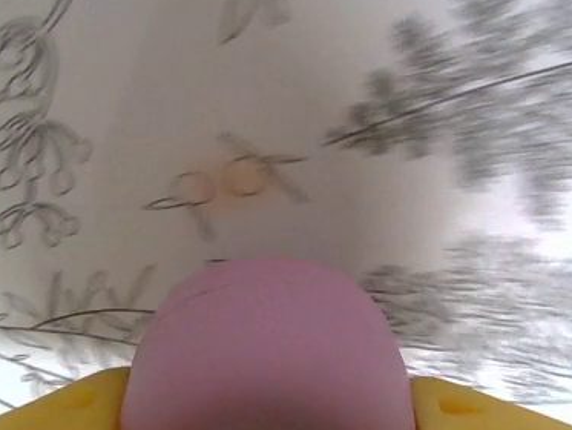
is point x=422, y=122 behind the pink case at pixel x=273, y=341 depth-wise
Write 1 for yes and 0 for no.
1
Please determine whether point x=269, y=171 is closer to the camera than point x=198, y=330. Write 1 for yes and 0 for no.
0
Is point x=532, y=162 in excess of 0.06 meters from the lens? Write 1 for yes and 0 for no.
1
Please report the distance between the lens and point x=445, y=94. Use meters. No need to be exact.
0.09 meters.
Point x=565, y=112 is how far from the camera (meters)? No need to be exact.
0.09 meters.
